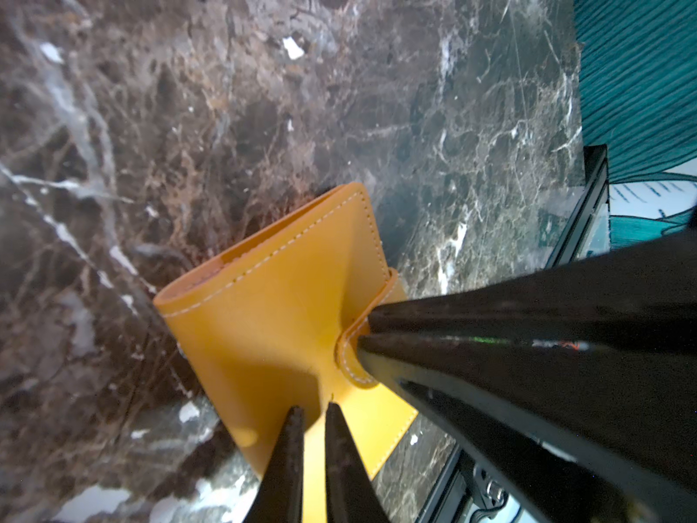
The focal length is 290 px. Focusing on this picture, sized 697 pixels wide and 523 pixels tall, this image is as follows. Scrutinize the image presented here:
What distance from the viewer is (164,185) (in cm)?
7.4

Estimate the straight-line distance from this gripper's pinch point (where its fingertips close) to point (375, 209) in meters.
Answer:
0.08

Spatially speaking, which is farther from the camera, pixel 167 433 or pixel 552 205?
pixel 552 205

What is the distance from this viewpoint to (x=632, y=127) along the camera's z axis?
1.258ft

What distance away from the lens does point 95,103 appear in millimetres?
62

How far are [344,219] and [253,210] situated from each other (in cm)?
3.0

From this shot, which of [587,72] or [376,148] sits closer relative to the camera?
[376,148]

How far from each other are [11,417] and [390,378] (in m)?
0.10

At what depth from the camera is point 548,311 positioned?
70mm

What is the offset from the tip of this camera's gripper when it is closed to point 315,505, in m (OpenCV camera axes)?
(0.001, 0.034, 0.013)

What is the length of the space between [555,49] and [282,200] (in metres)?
0.29

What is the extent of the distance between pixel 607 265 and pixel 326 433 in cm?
7.5

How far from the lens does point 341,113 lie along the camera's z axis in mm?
114

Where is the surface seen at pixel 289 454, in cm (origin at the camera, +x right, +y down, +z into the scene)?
(-1.5, 4.4, 7.2)

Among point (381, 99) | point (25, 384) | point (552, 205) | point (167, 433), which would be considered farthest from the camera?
point (552, 205)

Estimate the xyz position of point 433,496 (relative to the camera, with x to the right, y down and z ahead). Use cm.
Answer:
(5.1, 13.5, 19.3)

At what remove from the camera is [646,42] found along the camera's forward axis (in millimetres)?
332

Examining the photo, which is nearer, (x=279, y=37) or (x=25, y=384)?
(x=25, y=384)

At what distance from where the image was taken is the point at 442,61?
0.16 metres

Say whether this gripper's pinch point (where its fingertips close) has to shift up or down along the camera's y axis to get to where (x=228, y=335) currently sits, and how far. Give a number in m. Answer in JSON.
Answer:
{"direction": "up", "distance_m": 0.030}

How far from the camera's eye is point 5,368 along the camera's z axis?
5.6 cm

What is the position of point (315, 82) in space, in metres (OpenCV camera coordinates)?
(-0.012, -0.061, 0.104)

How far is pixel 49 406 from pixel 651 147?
1.821 ft

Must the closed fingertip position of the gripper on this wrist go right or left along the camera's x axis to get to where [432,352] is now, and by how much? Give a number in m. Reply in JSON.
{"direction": "right", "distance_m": 0.034}

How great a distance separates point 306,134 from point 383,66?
5.2 cm

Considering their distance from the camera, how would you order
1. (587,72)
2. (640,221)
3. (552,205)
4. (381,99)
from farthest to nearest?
1. (640,221)
2. (587,72)
3. (552,205)
4. (381,99)

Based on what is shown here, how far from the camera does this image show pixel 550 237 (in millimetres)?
303
